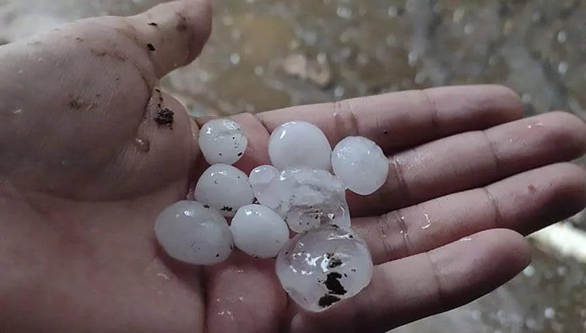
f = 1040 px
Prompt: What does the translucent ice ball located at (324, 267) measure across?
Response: ~2.5 cm.

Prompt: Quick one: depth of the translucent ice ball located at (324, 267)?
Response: ~27.5 cm.

